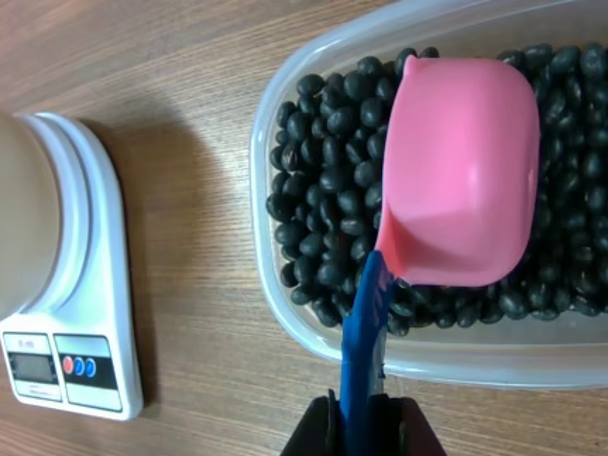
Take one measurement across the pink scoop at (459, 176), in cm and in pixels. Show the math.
Actual size ≈ 6.2 cm
Opposite edges: (449, 283), (471, 60)
Size in the image = √((471 - 449)² + (283 - 60)²) = 224 px
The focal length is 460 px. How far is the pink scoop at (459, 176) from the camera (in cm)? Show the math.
Depth = focal length × actual size / size in the image = 460 × 6.2 / 224 = 12.7 cm
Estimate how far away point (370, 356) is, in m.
0.083
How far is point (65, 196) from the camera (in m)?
0.288
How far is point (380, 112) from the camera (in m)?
0.151
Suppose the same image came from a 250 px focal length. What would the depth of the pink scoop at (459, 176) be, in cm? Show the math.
Depth = focal length × actual size / size in the image = 250 × 6.2 / 224 = 6.9 cm
